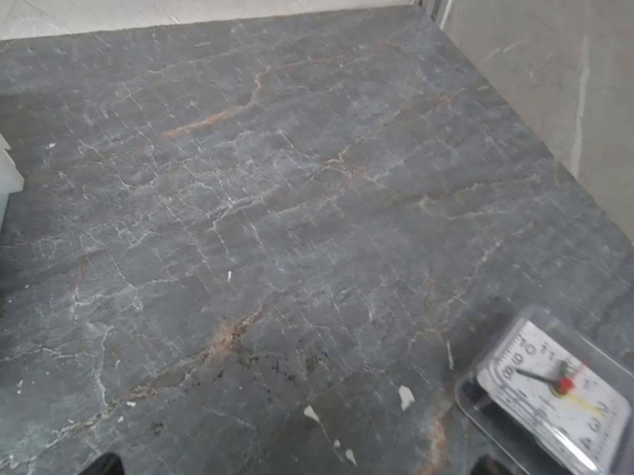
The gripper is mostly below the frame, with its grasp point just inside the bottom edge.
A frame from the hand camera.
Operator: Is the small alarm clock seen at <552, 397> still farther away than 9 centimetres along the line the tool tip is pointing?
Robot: no
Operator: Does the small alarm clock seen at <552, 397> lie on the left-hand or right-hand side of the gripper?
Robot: right
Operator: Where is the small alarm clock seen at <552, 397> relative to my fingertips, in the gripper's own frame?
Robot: 11.1 centimetres right, 2.7 centimetres down, 5.0 centimetres forward
